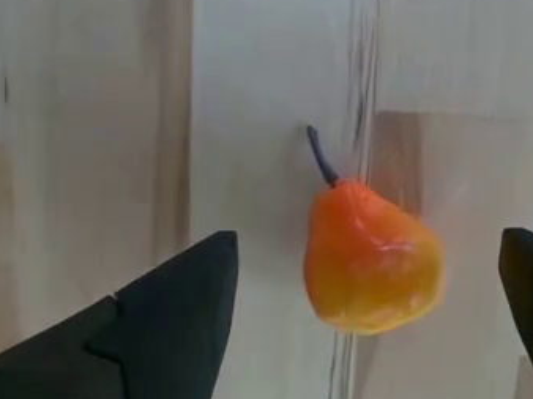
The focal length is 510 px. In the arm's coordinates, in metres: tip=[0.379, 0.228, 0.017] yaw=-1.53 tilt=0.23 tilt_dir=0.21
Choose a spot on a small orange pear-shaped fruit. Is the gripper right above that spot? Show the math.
Small orange pear-shaped fruit: at (366, 259)
Spot straight below the gripper: (380, 247)
Error right in the picture ≈ -0.003 m
Error up in the picture ≈ -0.001 m
Picture right, in the arm's axes = (cos(yaw), sin(yaw)) = (cos(-1.53), sin(-1.53)) = (0.041, -0.999)
Picture up, in the arm's axes = (-sin(yaw), cos(yaw)) = (0.999, 0.041)
Move = error right · picture right + error up · picture up = -0.003 · (0.041, -0.999) + (-0.001) · (0.999, 0.041) = (-0.001, 0.003) m
New position = tip + move = (0.379, 0.228) + (-0.001, 0.003) = (0.378, 0.231) m
Length of the move = √((-0.001)² + 0.003²) = 0.003 m
Lined up (within 0.02 m)? 0.003 < 0.02, so yes
